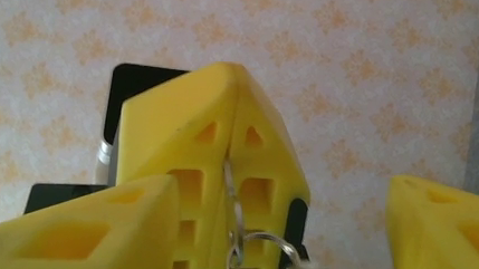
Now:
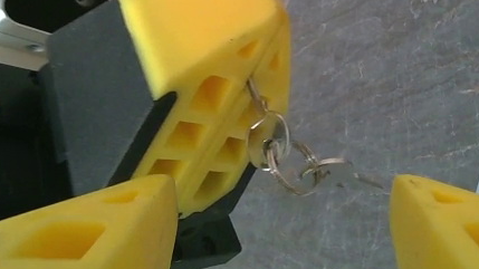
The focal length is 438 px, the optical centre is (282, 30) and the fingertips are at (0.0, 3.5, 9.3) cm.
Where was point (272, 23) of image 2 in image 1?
[226, 100]
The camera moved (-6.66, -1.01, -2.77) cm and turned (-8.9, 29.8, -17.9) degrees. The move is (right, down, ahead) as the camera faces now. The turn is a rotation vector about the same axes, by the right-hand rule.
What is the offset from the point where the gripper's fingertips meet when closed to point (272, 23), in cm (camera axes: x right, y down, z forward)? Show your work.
Same point in image 1: (226, 100)
Lens distortion: small
Without the rotation = (226, 100) rotated by (8.9, -29.8, 17.9) degrees = (-57, -28)
Shift in x = -57 - 272 = -329 px
Pixels from centre = -57 - 282 = -339 px
Depth = (focal length × move right - pixels from centre × move ahead) / shift = (438 × (-6.66) - (-339) × (-2.77)) / (-329) = (-2917.08 - 939.03) / (-329) = -3856.11 / (-329) = 11.7 cm
Right of the camera = (x - centre x) × depth / focal length = (272 - 282) × 11.7 / 438 = -0.3 cm
Down from the camera = (y - centre y) × depth / focal length = (23 - 30) × 11.7 / 438 = -0.2 cm
From the fingertips = (right, down, depth) - fingertips = (-0.3, -0.2, 11.7) - (0.0, 3.5, 9.3) = (-0.3, -3.7, 2.4) cm
Between the fingers? no
